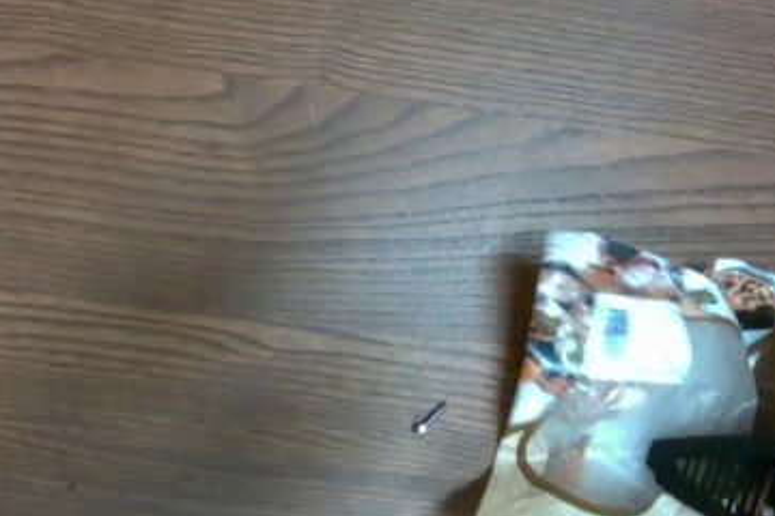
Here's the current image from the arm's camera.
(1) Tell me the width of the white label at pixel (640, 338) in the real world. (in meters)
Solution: From the image, the width of the white label at pixel (640, 338) is estimated at 0.05 meters.
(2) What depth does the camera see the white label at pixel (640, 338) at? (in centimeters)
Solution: The estimated depth of the white label at pixel (640, 338) from the camera is 32 centimeters.
